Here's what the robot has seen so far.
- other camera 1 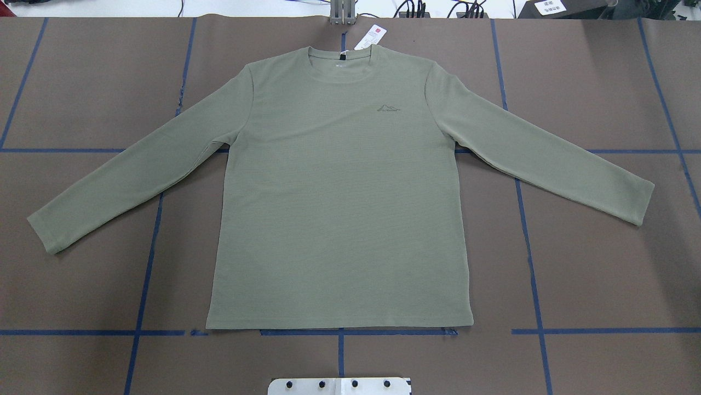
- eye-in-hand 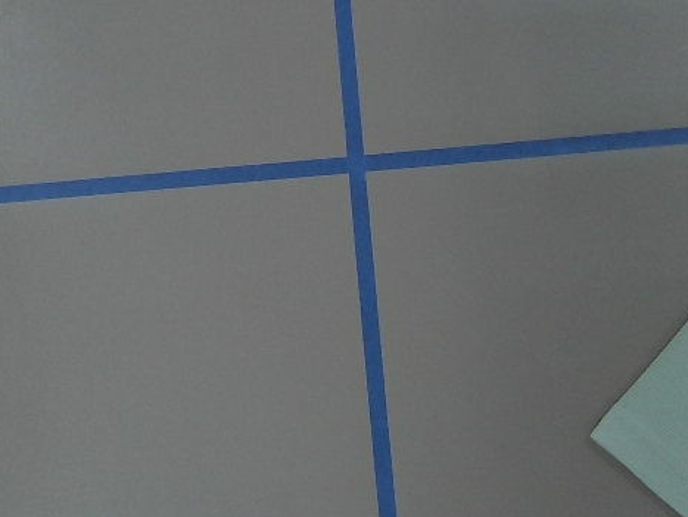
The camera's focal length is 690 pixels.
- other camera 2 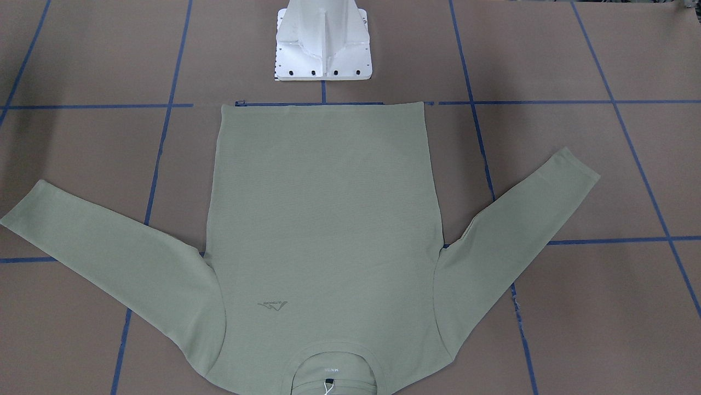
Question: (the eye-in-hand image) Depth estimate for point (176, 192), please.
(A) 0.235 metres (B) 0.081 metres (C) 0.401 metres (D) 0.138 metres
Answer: C

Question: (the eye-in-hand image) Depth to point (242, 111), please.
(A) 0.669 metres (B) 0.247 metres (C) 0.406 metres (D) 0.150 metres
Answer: C

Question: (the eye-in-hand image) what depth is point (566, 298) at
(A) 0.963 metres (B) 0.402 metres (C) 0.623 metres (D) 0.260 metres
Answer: B

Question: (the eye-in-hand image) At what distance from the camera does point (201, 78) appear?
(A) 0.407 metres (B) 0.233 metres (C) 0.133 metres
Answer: A

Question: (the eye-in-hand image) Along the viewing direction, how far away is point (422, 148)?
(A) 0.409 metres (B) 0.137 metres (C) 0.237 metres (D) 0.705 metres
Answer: A

